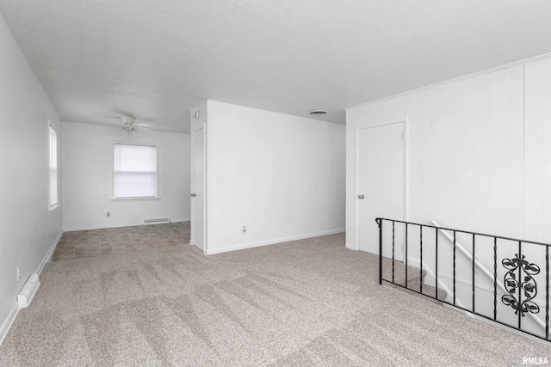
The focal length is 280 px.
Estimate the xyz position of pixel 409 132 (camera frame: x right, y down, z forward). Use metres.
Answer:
(1.85, -0.70, 3.87)

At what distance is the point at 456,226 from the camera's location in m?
3.38

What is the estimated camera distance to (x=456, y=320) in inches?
91.6

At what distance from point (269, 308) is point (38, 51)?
328 centimetres

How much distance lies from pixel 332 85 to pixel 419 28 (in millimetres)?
1430

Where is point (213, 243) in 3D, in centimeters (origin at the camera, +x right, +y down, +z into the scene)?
(-97, 95, 442)

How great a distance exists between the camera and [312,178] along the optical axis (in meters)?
5.62

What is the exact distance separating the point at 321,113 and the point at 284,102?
0.91m

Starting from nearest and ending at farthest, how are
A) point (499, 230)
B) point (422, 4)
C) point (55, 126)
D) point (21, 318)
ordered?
point (422, 4)
point (21, 318)
point (499, 230)
point (55, 126)

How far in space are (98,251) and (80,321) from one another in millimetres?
2598

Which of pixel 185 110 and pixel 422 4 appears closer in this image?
pixel 422 4

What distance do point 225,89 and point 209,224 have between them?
2.05 meters

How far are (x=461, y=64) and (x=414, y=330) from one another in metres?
2.63

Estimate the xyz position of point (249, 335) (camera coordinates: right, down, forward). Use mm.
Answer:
(-196, 1137, 2094)

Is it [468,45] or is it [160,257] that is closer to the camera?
[468,45]

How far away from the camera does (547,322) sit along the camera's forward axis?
1967 millimetres

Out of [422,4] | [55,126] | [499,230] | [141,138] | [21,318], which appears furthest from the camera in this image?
[141,138]

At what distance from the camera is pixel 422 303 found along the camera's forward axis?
8.64 feet

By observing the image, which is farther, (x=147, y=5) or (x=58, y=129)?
(x=58, y=129)

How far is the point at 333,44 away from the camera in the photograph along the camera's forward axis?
2512 mm

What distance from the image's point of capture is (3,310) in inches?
83.0

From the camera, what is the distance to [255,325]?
2.24 metres

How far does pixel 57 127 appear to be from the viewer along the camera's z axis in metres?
5.28
